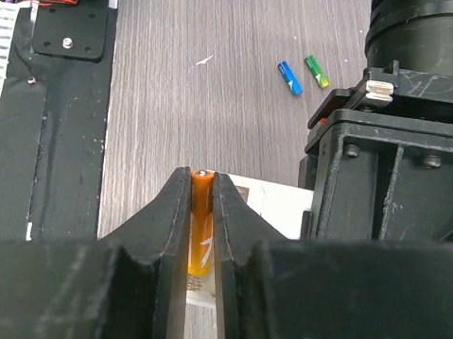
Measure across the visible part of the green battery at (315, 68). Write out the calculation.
Physical size ≈ 4.2 cm
Edge pixels: (307, 56), (326, 86)
Apparent size = √((326 - 307)² + (86 - 56)²) = 36 px
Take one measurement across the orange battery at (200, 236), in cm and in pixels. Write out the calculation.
Physical size ≈ 3.9 cm
Edge pixels: (199, 276), (203, 171)
Apparent size = √((203 - 199)² + (276 - 171)²) = 105 px
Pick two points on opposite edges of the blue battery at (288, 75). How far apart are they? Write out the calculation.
Physical size ≈ 4.2 cm
Edge pixels: (281, 63), (299, 94)
Apparent size = √((299 - 281)² + (94 - 63)²) = 36 px
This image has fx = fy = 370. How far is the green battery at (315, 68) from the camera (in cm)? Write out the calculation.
Distance = focal length · physical size / apparent size = 370 · 4.2 / 36 = 43.2 cm
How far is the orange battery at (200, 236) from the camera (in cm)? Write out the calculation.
Distance = focal length · physical size / apparent size = 370 · 3.9 / 105 = 13.7 cm
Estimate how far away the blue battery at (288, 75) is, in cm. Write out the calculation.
Distance = focal length · physical size / apparent size = 370 · 4.2 / 36 = 43.2 cm
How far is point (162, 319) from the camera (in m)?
0.06
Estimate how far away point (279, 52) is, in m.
0.45
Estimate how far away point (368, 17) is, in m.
0.50
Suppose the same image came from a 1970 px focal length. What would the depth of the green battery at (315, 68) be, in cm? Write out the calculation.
Distance = focal length · physical size / apparent size = 1970 · 4.2 / 36 = 229.8 cm
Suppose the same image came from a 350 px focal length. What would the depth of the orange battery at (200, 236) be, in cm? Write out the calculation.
Distance = focal length · physical size / apparent size = 350 · 3.9 / 105 = 13.0 cm
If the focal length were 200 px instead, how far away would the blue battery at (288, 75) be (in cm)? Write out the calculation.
Distance = focal length · physical size / apparent size = 200 · 4.2 / 36 = 23.3 cm
